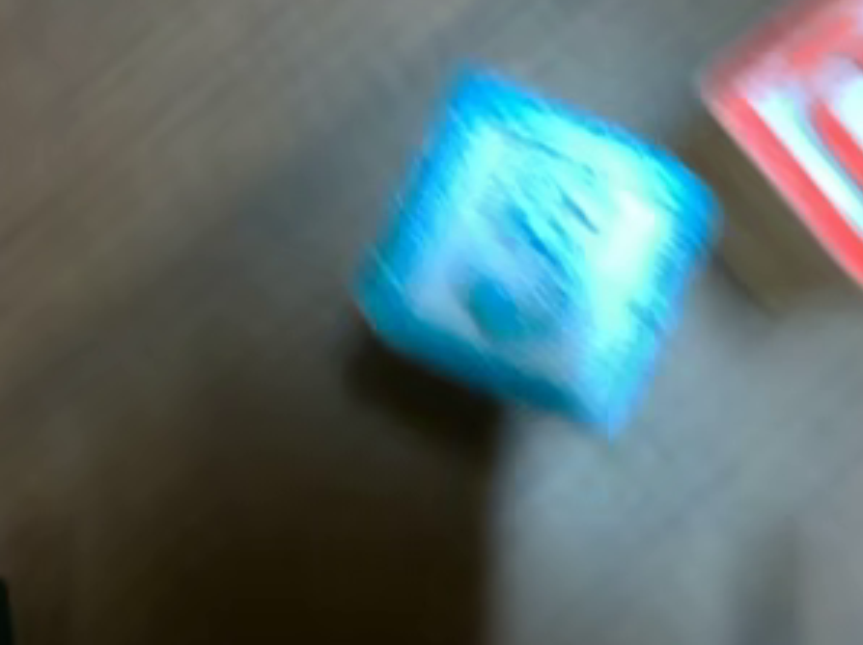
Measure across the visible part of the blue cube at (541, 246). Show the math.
Physical span: about 3.1 cm
Edges: (476, 384), (600, 123)
Apparent span = sqrt((600 - 476)^2 + (384 - 123)^2) = 289 px
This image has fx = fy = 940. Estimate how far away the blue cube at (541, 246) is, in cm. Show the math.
Distance = focal length * physical span / apparent span = 940 * 3.1 / 289 = 10.1 cm
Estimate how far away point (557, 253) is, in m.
0.101
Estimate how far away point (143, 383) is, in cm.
13.1
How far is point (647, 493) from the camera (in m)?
0.128
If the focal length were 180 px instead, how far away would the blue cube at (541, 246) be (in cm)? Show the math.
Distance = focal length * physical span / apparent span = 180 * 3.1 / 289 = 1.9 cm
